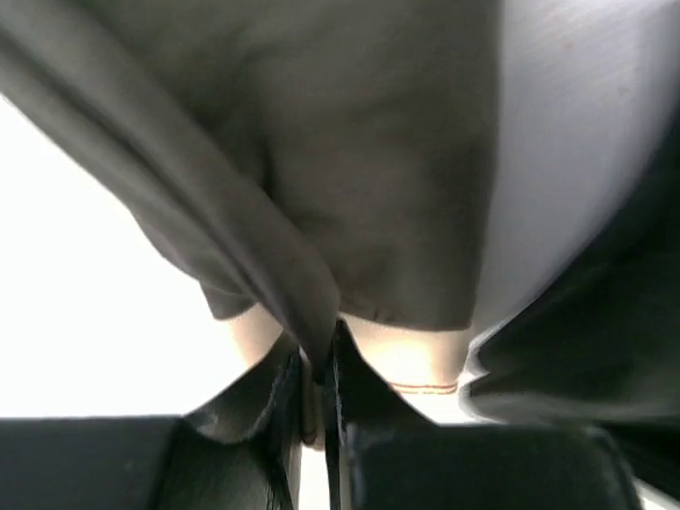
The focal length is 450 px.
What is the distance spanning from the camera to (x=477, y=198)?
13.8 cm

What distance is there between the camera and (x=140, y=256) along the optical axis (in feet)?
0.483

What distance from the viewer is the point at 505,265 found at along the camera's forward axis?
15.0 cm

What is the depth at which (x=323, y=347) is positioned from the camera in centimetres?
11.3

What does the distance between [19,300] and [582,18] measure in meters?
0.194

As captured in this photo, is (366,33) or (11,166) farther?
(11,166)

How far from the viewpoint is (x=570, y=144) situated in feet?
0.441

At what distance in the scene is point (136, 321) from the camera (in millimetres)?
158

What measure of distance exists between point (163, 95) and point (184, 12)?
0.021 metres

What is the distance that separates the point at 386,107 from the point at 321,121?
1.8cm

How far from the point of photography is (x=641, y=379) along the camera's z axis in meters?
0.144

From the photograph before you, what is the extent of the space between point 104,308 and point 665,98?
0.621ft

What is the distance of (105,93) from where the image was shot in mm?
115

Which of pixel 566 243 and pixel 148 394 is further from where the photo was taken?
pixel 148 394

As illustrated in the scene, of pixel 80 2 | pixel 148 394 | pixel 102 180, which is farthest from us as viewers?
pixel 148 394

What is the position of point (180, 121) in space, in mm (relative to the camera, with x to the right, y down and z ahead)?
(-43, -36, 121)

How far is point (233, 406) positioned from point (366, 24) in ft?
0.308

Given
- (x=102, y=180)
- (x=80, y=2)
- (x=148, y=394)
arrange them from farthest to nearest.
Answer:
(x=148, y=394), (x=102, y=180), (x=80, y=2)

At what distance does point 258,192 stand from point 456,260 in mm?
65

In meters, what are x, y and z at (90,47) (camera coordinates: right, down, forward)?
(-0.062, -0.052, 0.112)

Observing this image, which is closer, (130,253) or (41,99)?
(41,99)

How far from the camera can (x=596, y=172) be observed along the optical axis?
13.8cm

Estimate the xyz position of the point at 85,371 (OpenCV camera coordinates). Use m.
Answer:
(-0.094, 0.043, 0.167)
